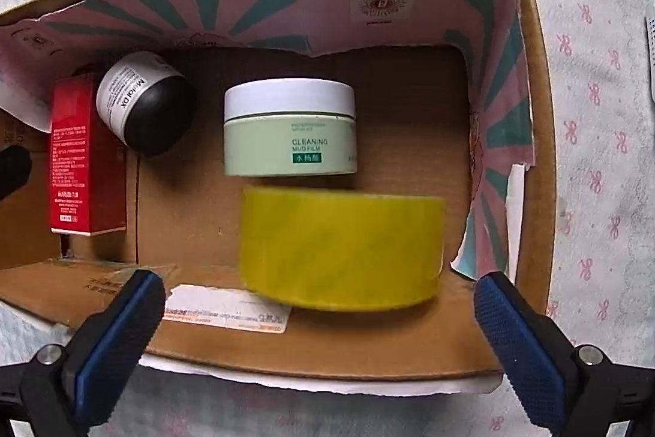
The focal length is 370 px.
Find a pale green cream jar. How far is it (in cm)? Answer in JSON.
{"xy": [284, 125], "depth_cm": 16.0}
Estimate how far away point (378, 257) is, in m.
0.137
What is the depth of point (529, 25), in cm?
11.7
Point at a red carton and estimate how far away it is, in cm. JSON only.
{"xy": [87, 157], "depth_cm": 20.0}
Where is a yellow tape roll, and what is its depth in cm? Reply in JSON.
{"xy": [311, 249], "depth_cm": 13.8}
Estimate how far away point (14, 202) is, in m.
0.194
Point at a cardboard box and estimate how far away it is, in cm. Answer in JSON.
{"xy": [414, 122], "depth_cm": 21.3}
